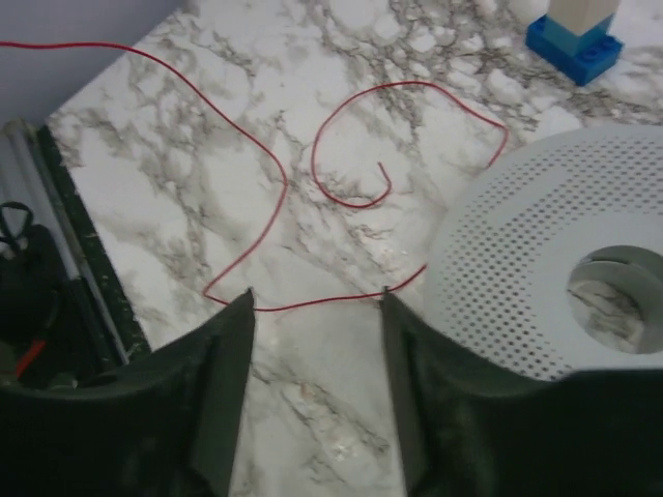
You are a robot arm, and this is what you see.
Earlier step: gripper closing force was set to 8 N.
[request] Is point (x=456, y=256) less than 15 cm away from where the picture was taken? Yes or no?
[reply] No.
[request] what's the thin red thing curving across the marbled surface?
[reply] a red wire or string
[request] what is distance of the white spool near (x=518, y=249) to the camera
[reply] 22.1 cm.
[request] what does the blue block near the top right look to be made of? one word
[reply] Plastic
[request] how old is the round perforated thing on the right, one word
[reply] Unknown
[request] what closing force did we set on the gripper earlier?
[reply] 8 N
